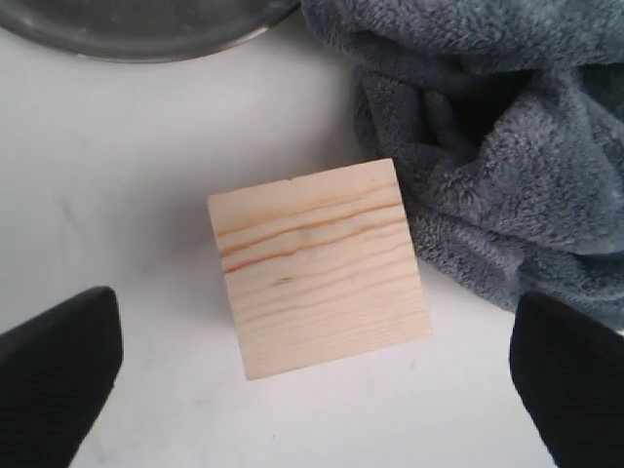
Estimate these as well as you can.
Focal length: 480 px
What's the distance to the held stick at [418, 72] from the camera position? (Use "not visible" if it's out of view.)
not visible
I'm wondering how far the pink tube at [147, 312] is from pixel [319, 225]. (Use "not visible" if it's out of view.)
not visible
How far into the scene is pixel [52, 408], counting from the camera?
about 9.3 cm
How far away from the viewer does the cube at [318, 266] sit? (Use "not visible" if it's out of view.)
about 19.3 cm
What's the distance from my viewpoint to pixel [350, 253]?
about 19.4 cm
